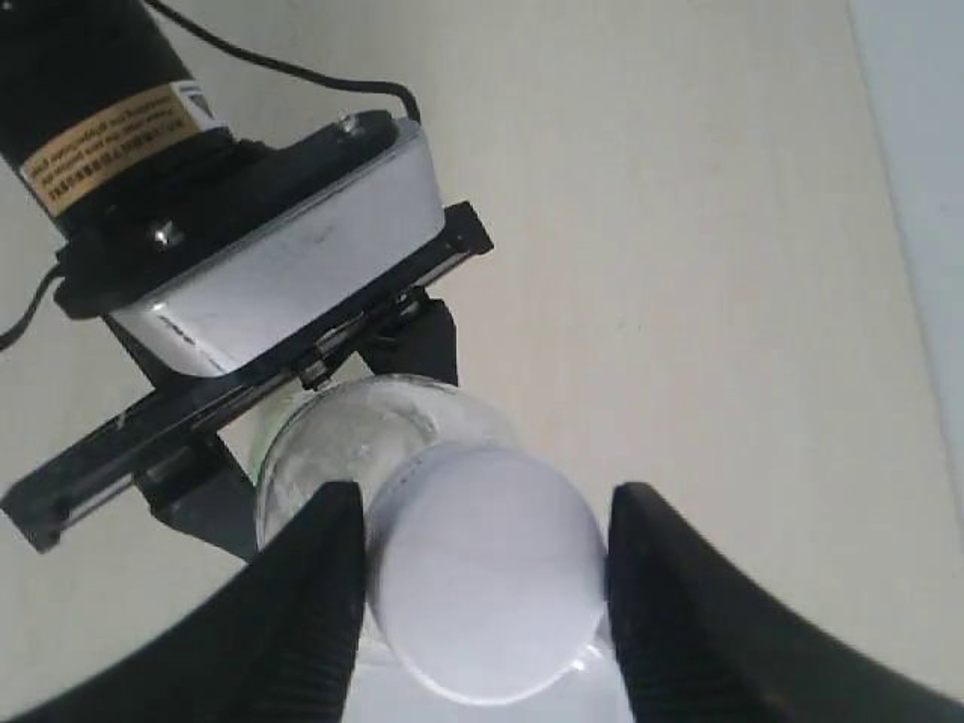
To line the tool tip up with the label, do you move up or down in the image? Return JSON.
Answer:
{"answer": "up"}
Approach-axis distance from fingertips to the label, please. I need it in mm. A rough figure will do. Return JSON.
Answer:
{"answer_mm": 102}
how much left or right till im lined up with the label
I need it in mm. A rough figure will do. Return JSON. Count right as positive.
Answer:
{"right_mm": -85}
